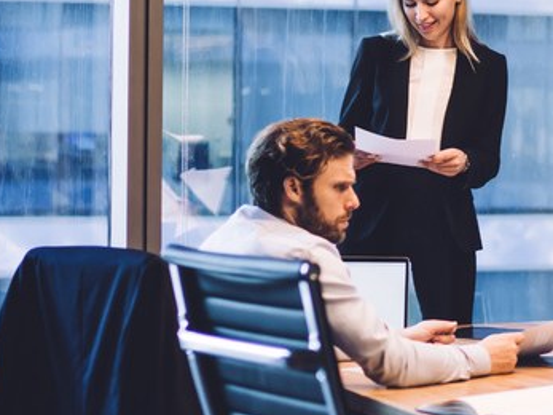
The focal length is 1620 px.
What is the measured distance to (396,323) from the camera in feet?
12.2

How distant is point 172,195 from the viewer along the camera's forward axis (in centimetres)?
444

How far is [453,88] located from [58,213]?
3.73 feet

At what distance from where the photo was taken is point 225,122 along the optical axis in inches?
178

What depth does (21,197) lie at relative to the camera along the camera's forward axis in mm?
4483

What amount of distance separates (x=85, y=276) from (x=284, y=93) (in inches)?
65.5

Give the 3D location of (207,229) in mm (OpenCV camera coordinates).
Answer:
(-183, 60, 4549)

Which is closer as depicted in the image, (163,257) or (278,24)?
(163,257)

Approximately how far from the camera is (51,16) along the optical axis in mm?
4496

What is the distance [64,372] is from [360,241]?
123 centimetres

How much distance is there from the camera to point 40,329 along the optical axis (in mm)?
3159

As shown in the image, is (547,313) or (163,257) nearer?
(163,257)

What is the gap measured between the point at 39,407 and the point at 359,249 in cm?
119

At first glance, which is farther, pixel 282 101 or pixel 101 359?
pixel 282 101

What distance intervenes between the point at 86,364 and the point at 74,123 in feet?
5.28

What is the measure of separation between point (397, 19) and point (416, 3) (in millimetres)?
100

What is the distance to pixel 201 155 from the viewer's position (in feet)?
14.7

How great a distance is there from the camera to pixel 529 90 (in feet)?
15.9

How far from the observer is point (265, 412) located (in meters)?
2.52

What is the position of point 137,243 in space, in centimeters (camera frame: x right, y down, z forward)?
(-35, 9, 434)

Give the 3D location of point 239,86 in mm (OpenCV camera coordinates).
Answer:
(-95, -328, 4518)
